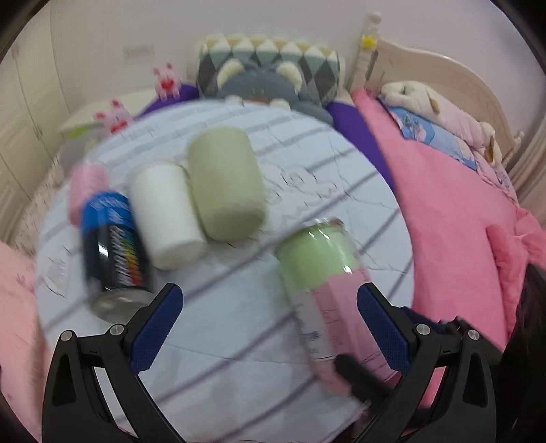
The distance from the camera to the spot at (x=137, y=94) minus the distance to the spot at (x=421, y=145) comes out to 270mm.
